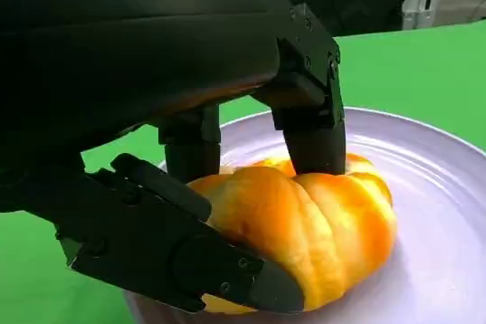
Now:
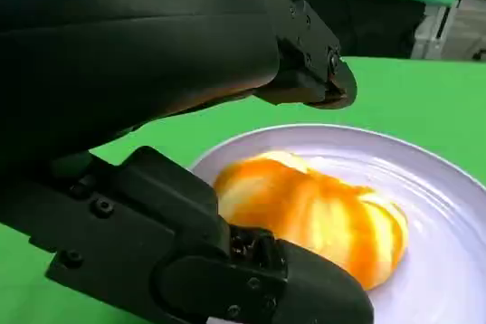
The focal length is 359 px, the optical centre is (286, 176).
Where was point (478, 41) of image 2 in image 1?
[476, 9]
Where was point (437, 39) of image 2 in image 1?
[426, 9]
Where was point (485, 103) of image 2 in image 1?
[474, 61]
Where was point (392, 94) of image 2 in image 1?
[374, 66]
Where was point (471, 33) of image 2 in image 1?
[469, 3]
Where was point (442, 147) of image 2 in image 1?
[427, 110]
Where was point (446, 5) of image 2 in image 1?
out of view
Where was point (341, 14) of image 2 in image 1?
[324, 0]
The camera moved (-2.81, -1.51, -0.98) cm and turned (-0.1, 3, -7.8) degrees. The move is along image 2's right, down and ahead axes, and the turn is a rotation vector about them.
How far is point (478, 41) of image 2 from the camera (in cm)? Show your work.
Same point in image 1: (476, 9)
Lens distortion: small
Corrected for the turn = (476, 9) rotated by (0.1, -3, 7.8) degrees = (473, 38)
Disparity in x = 473 - 478 = -5 px, too small to triangulate
Depth by eye ~ 236.1 cm
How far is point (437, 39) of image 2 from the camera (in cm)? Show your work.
Same point in image 1: (426, 9)
Lens distortion: small
Corrected for the turn = (426, 9) rotated by (0.1, -3, 7.8) degrees = (426, 31)
Disparity in x = 426 - 437 = -11 px
Pixels from centre = 426 - 286 = 140 px
Depth = (focal length * move right - pixels from centre * move ahead) / disparity = (359 * (-2.81) - 140 * (-0.98)) / (-11) = (-1008.79 - (-137.2)) / (-11) = -871.59 / (-11) = 79.2 cm
